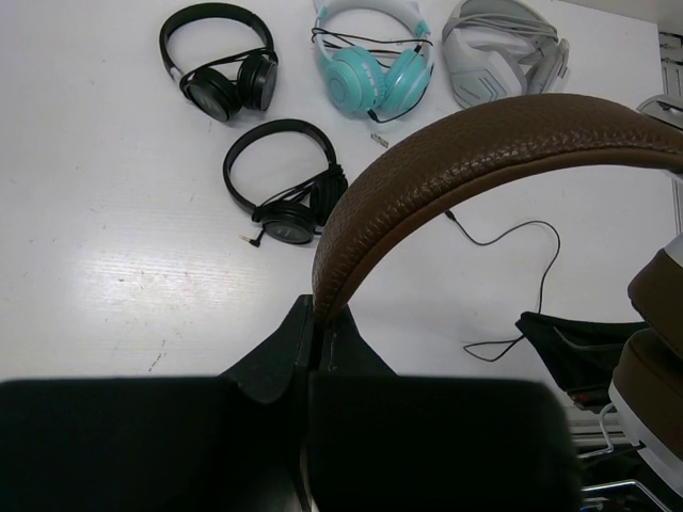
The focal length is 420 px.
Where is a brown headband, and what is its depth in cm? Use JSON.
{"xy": [487, 146], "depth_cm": 9.0}
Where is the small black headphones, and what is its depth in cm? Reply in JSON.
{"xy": [290, 221], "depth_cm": 50.2}
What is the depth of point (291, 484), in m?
0.070
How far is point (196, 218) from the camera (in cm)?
53.7
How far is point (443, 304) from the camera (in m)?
0.602
